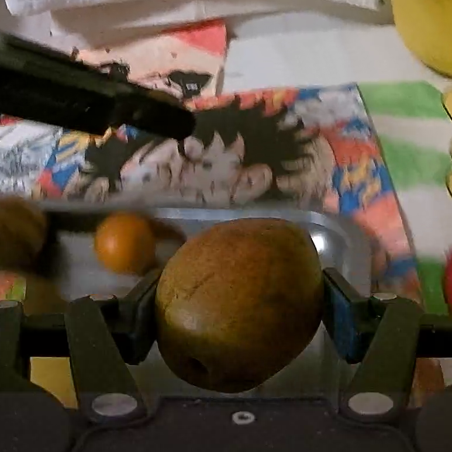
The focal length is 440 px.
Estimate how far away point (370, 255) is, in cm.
20.0
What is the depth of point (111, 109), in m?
0.167
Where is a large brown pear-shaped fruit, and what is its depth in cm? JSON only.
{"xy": [240, 294], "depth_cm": 10.9}
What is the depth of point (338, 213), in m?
0.247
